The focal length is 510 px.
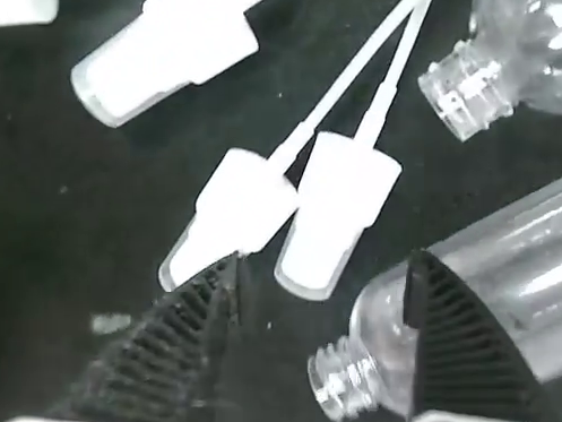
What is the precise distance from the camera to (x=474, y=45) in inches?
4.30

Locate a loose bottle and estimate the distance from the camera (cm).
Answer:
(535,280), 11.7 cm

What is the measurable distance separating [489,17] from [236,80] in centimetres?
6.2

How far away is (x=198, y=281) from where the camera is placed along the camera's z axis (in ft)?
0.383

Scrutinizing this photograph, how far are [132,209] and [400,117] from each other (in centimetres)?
7.9

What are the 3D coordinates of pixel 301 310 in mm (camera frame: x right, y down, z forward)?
(6, 30, 156)

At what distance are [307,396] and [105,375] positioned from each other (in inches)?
3.48

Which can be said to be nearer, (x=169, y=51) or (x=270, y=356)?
(x=169, y=51)

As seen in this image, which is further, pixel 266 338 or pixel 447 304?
pixel 266 338

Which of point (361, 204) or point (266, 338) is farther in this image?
point (266, 338)

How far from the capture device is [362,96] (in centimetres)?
13.5

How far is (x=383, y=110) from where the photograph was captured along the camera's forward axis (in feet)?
0.429

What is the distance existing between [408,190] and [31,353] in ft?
0.417

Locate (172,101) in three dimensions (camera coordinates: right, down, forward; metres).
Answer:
(-0.029, -0.029, 0.136)

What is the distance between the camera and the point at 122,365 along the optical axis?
95mm

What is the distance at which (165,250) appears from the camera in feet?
0.493

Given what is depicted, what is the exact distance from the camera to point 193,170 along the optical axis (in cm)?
14.2

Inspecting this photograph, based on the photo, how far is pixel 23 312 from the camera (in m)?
0.160
